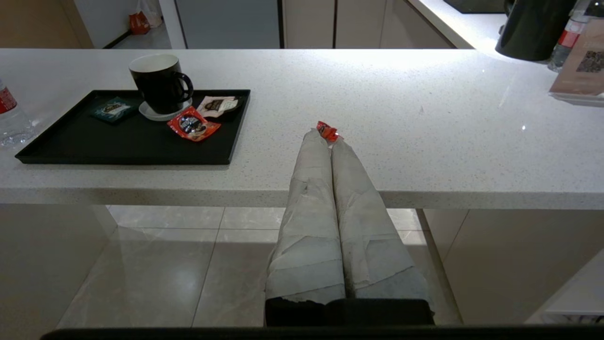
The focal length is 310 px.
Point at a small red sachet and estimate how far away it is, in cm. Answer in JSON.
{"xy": [189, 124], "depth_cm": 56.4}
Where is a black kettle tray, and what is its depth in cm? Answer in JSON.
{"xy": [80, 140], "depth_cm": 54.8}
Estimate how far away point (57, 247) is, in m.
1.121
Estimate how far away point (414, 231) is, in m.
1.453
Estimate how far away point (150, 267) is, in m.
1.311
